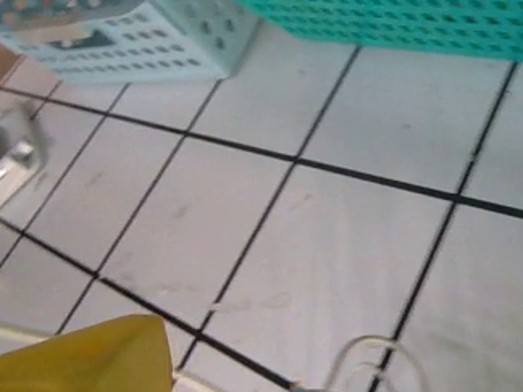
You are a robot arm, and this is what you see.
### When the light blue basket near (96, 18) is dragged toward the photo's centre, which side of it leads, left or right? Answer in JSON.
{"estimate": "right"}

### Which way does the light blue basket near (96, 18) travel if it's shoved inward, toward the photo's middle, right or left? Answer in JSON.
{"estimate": "right"}

